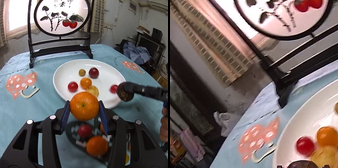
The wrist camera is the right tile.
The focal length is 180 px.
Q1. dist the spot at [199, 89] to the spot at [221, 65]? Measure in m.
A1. Somewhere around 0.572 m.

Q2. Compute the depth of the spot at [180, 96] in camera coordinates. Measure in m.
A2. 1.762 m, roughly.

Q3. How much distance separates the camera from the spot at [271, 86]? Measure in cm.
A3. It's about 77.4 cm away.

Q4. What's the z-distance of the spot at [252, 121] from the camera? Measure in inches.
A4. Around 23.0 in.

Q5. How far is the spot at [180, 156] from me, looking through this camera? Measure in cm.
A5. 268.9 cm.

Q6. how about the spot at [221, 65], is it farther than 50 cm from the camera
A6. yes

